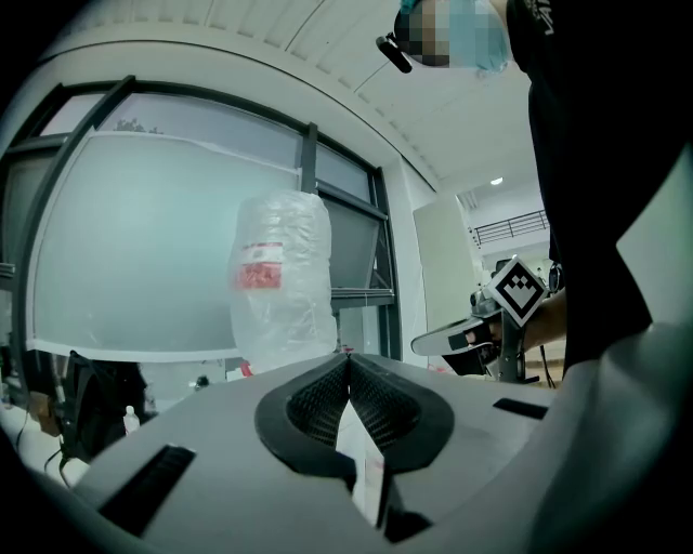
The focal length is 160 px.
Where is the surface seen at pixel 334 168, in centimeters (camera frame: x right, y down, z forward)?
(-14.6, -115.9, 158.7)

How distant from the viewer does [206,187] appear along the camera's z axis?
0.739 meters

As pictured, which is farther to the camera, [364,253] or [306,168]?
[364,253]

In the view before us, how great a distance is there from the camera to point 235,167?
0.866m

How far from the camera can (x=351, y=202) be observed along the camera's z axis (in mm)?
1428

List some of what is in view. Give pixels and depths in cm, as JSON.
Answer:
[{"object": "wrapped bottle", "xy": [283, 282], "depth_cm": 35.1}]

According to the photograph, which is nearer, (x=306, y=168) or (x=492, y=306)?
(x=492, y=306)

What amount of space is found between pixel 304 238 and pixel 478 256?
5.238 feet

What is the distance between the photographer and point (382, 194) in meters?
1.883

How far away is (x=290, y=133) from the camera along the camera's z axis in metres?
1.233

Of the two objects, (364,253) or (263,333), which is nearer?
(263,333)

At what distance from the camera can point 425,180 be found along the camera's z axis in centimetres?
230.5

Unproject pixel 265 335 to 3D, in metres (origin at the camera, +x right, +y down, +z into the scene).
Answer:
(-0.168, 0.126, 0.305)

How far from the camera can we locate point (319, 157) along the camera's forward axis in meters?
1.473

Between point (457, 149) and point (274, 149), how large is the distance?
2599 mm

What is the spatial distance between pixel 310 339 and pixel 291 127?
187.4 centimetres

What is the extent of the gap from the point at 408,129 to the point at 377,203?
3.829 feet

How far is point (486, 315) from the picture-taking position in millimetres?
159
